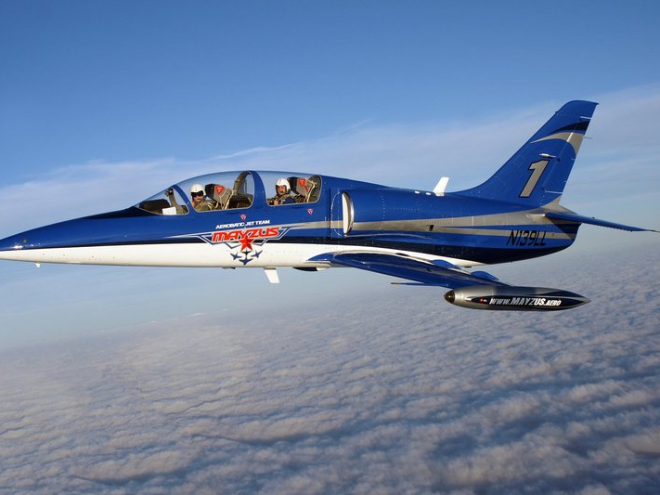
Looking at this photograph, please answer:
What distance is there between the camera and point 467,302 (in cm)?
848

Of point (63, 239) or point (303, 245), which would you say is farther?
point (303, 245)

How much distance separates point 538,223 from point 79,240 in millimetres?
13232

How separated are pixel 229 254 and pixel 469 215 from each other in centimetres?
719

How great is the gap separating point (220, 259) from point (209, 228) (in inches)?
32.2

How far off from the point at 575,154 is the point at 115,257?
15.2 metres

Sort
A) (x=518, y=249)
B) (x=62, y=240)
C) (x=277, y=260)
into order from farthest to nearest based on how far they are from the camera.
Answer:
(x=518, y=249), (x=277, y=260), (x=62, y=240)

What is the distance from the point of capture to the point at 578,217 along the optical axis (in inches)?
565

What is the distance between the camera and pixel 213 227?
1034 centimetres

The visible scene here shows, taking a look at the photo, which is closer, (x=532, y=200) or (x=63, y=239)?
(x=63, y=239)

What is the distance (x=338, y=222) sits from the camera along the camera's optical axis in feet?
37.8

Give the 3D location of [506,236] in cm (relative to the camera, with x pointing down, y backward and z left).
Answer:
(-35, -1400, -550)

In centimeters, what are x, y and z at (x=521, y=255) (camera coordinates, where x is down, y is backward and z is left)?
(27, -1438, -613)

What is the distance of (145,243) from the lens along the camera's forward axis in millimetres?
9942

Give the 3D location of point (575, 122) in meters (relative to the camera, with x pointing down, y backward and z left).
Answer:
(-4.43, -15.88, -8.65)

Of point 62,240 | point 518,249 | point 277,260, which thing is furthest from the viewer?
point 518,249

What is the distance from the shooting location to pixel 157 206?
10.4 metres

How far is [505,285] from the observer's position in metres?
8.83

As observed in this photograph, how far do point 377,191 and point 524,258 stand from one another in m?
5.90

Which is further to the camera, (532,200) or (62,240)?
(532,200)

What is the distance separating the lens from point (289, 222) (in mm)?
10943

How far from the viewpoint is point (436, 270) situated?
10741 millimetres

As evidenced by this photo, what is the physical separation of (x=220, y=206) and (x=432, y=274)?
17.2 feet
